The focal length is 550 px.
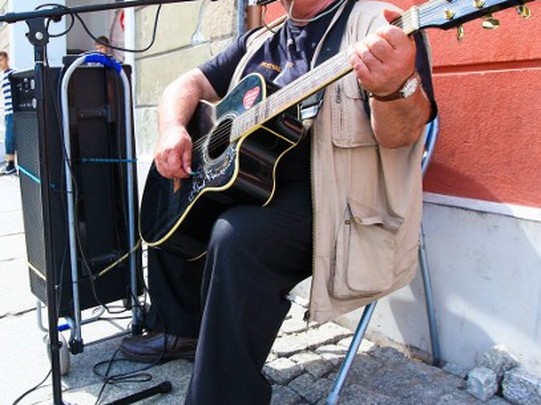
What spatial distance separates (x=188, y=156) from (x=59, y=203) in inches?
20.8

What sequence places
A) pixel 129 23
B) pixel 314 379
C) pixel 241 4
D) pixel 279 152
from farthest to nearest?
pixel 129 23, pixel 241 4, pixel 314 379, pixel 279 152

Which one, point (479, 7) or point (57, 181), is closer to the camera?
point (479, 7)

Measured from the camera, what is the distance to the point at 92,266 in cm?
211

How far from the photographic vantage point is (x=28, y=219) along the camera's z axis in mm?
2133

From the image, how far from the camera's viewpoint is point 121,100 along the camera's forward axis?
6.85ft

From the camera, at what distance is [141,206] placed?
84.1 inches

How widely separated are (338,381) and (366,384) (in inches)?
9.3

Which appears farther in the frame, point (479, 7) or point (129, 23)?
point (129, 23)

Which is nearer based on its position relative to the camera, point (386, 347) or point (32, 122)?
point (32, 122)

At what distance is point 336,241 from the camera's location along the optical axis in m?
1.69

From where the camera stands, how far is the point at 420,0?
7.48ft

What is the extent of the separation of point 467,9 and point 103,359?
182 centimetres

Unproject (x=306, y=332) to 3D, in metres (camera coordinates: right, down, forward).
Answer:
(0.16, 0.59, 2.52)

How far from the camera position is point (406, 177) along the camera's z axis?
181cm

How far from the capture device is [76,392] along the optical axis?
6.44ft

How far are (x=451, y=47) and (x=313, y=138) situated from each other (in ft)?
2.72

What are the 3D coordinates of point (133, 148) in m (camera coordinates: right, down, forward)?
(-0.55, -0.22, 2.16)

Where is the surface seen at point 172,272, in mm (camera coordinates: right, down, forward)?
(-384, 275, 2119)

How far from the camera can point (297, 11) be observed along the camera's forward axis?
2010 millimetres

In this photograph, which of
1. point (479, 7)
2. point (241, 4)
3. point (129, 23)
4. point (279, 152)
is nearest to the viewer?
point (479, 7)

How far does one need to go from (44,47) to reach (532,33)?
5.18ft

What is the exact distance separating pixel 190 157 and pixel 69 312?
0.76 m
